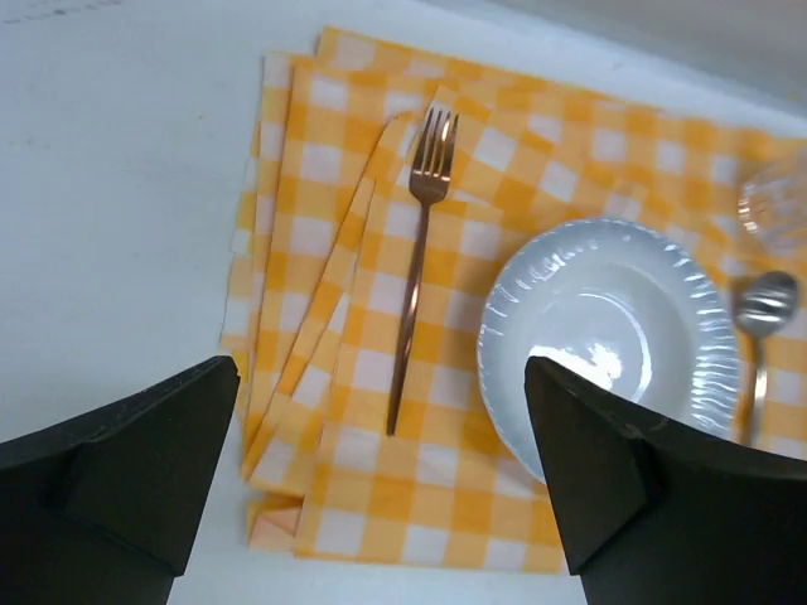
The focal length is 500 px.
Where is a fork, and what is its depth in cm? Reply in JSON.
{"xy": [430, 177], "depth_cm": 33.2}
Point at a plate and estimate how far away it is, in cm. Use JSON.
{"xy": [603, 296], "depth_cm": 33.9}
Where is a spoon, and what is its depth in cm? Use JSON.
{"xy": [766, 305], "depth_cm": 35.8}
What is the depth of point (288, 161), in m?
0.322
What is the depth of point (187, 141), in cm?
32.0
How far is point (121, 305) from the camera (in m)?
0.299
